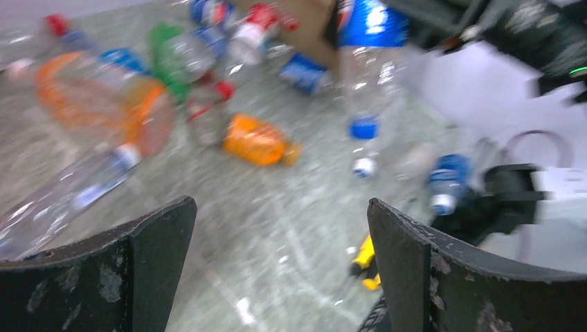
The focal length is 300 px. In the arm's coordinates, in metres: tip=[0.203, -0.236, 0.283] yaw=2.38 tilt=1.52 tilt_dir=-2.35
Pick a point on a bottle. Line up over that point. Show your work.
Bottle: pixel (37, 219)
Spot straight below the gripper: (220, 308)
Gap right in the picture ~ -0.208 m
Gap up in the picture ~ 0.066 m
Picture right, in the arm's axes = (cos(yaw), sin(yaw)) = (cos(2.38), sin(2.38)) = (-0.724, 0.690)
Picture up, in the arm's axes = (-sin(yaw), cos(yaw)) = (-0.690, -0.724)
Move = gap right * picture right + gap up * picture up = -0.208 * (-0.724, 0.690) + 0.066 * (-0.690, -0.724) = (0.105, -0.191) m
Goal = tip + move = (0.203, -0.236) + (0.105, -0.191) = (0.308, -0.427) m
Length of the move = sqrt(0.105**2 + (-0.191)**2) = 0.218 m
Lined up before the move (within 0.02 m)? 0.218 >= 0.02, so no
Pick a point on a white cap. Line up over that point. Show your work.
White cap: pixel (443, 202)
Spot straight below the gripper: (220, 308)
Gap right in the picture ~ 0.345 m
Gap up in the picture ~ 0.180 m
Picture right, in the arm's axes = (cos(yaw), sin(yaw)) = (cos(2.38), sin(2.38)) = (-0.724, 0.690)
Picture up, in the arm's axes = (-sin(yaw), cos(yaw)) = (-0.690, -0.724)
Move = gap right * picture right + gap up * picture up = 0.345 * (-0.724, 0.690) + 0.180 * (-0.690, -0.724) = (-0.374, 0.108) m
Goal = tip + move = (0.203, -0.236) + (-0.374, 0.108) = (-0.171, -0.128) m
Length of the move = sqrt((-0.374)**2 + 0.108**2) = 0.389 m
Lined up before the move (within 0.02 m)? 0.389 >= 0.02, so no
